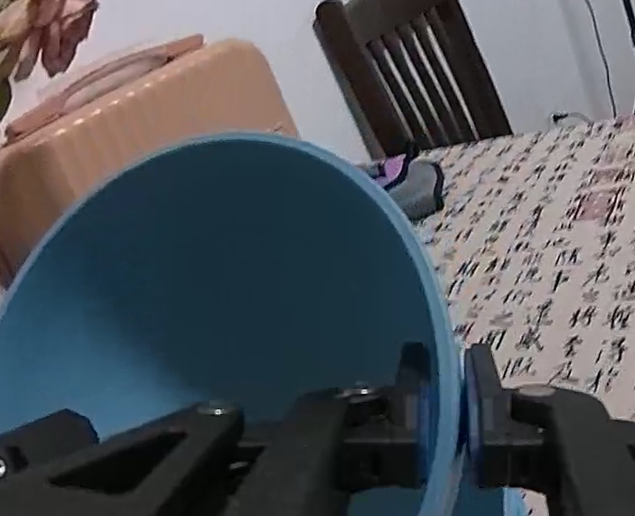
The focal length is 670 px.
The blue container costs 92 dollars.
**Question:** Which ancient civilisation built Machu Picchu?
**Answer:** Machu Picchu was built by the Inca.

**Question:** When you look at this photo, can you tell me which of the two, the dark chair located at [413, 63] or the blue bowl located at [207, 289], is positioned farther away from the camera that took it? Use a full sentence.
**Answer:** When the dark chair located at [413, 63] and the blue bowl located at [207, 289] are compared by camera distance, the farther is the dark chair.

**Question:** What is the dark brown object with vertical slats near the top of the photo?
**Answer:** A chair

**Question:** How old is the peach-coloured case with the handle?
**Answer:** Can't tell from the photo

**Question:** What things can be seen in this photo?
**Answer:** There is a blue round container held by black gripper jaws, a peach-coloured case with a handle, a slatted chair, a patterned cloth, a grey and purple item, a cable and some pinkish petals.

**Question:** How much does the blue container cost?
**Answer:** The blue container costs 92 dollars.

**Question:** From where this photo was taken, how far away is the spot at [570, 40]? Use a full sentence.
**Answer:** The spot at [570, 40] sits 1.867 metres from the camera.

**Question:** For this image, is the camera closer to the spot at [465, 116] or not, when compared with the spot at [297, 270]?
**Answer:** no

